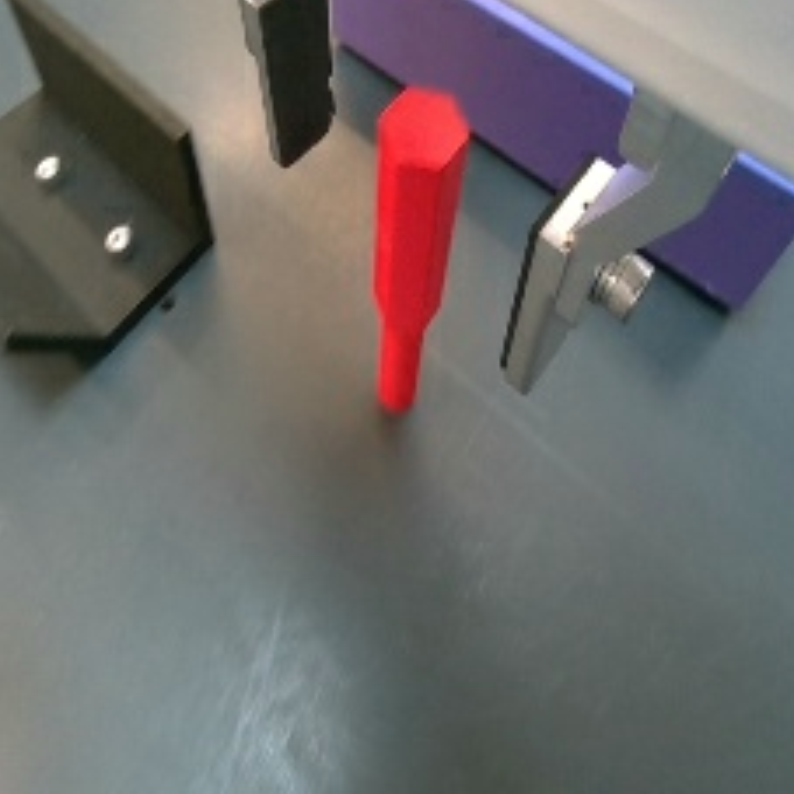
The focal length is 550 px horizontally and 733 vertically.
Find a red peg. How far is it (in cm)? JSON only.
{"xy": [424, 138], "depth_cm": 13.3}
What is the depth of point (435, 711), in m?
0.17
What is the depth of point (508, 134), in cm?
26.3
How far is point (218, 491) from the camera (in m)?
0.20
